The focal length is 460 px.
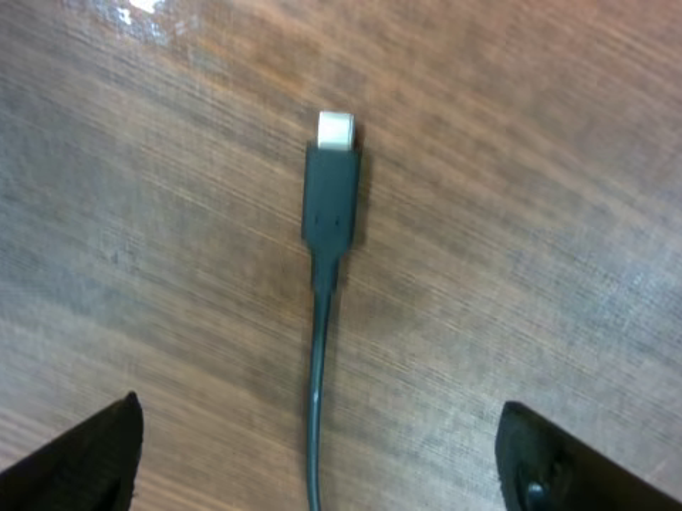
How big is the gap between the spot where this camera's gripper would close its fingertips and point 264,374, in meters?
0.038

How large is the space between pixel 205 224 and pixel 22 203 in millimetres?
48

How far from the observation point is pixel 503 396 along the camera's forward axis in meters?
0.127

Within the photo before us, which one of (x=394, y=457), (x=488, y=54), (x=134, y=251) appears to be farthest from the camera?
(x=394, y=457)

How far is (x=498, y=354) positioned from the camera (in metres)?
0.122

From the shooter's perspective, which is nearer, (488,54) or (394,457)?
(488,54)

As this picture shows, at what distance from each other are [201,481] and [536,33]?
0.154m

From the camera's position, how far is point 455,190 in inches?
4.17

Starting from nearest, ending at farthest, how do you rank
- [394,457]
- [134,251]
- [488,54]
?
[488,54] < [134,251] < [394,457]

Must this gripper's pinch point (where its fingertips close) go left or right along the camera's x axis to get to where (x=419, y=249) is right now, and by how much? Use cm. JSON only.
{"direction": "right", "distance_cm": 2.3}

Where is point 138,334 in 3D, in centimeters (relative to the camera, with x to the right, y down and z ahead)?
(-5.6, 2.2, 12.6)

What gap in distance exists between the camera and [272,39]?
0.312 feet

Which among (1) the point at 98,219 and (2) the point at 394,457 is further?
(2) the point at 394,457

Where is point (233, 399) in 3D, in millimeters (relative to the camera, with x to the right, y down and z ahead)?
(-31, 42, 133)

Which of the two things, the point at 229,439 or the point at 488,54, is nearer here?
the point at 488,54

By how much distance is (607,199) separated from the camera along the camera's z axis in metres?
0.105

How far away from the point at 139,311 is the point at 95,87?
0.189 ft

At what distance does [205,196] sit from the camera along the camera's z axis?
0.359ft

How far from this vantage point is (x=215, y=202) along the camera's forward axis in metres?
0.110

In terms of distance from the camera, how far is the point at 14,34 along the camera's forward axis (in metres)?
0.097

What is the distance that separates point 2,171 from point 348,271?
0.294 feet

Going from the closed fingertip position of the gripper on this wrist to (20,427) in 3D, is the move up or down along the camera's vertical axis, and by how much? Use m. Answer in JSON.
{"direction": "down", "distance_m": 0.021}

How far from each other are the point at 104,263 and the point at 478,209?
0.311 feet

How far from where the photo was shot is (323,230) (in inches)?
4.15

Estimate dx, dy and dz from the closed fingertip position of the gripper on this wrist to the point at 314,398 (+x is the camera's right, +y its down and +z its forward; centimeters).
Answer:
(-0.3, 0.5, 3.4)

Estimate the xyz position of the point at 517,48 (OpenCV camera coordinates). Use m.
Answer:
(0.036, -0.042, 0.094)
